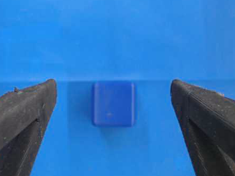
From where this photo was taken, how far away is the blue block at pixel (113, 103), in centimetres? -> 31.0 centimetres.
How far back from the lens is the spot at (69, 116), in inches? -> Looks like 13.9 inches.
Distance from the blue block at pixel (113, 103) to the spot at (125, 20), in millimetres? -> Looks like 97 millimetres.
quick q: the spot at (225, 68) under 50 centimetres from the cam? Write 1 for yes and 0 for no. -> 1
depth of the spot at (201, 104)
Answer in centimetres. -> Roughly 12.2 centimetres.
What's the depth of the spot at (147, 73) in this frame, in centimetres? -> About 35.3 centimetres from the camera.
